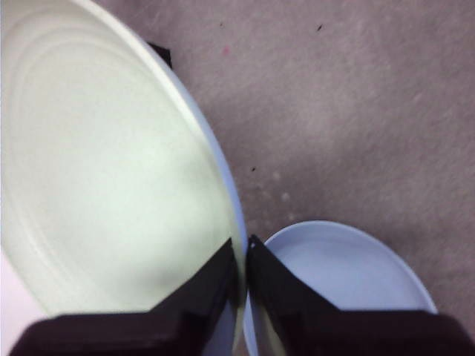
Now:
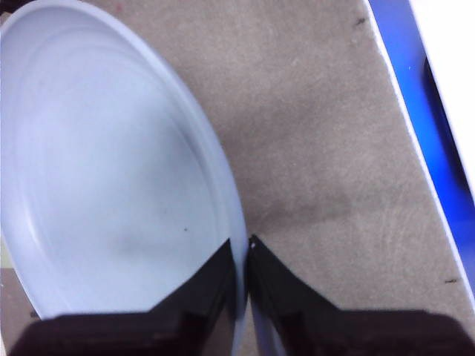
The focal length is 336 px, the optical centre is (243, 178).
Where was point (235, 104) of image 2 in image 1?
[343, 141]
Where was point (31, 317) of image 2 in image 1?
hidden
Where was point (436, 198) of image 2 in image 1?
out of view
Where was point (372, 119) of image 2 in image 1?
out of view
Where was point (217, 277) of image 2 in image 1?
on the gripper
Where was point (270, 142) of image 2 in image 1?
[384, 182]
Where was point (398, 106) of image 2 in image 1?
out of view
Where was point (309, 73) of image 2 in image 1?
[435, 109]
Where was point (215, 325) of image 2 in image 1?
on the gripper
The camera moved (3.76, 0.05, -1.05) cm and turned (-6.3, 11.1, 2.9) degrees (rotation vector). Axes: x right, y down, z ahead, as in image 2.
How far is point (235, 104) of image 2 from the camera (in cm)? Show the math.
Same point in image 1: (343, 141)
Lens distortion: small
Without the rotation = (343, 141) rotated by (6.3, -11.1, -2.9) degrees = (273, 102)
Parallax in x = 273 - 235 = 38 px
Pixels from centre = 273 - 243 = 30 px
Depth = (focal length * move right - pixels from centre * move ahead) / parallax = (336 * 3.76 - 30 * (-1.05)) / 38 = (1263.36 - (-31.5)) / 38 = 1294.86 / 38 = 34.1 cm
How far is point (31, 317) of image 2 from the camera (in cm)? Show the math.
Same point in image 1: hidden, so can't triangulate
Estimated depth ≈ 60.4 cm
